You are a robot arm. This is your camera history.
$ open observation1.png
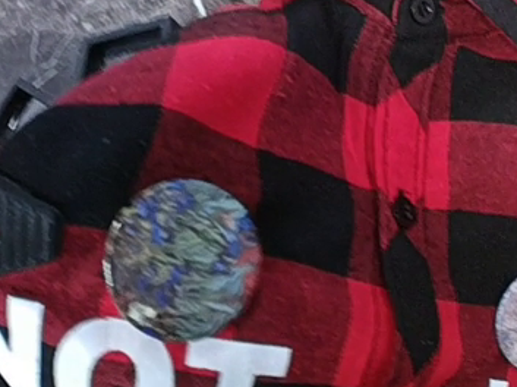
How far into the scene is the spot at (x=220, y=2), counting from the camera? 30.9 centimeters
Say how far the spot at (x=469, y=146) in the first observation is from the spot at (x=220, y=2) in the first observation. 18.9 centimeters
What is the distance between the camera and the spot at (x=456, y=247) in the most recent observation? 19.4 centimeters
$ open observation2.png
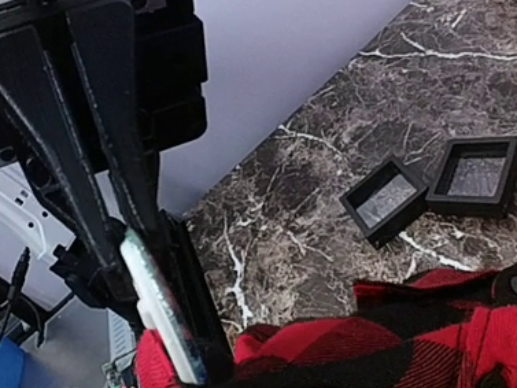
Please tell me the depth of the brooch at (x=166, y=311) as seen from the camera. 8.7 centimeters
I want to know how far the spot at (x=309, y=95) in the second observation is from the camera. 70.4 centimeters
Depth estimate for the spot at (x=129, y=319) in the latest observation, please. 48.4 centimeters
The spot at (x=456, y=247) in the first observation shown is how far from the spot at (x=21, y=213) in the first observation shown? 16.1 centimeters
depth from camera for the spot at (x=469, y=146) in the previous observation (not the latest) 19.6 centimeters
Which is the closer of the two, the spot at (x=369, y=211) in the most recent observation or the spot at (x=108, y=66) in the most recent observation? The spot at (x=108, y=66) in the most recent observation
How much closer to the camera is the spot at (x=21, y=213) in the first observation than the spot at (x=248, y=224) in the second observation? 44.0 centimeters
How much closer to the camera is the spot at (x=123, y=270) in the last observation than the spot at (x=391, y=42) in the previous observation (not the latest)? 10.1 centimeters
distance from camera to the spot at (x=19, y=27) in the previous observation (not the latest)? 37.9 centimeters
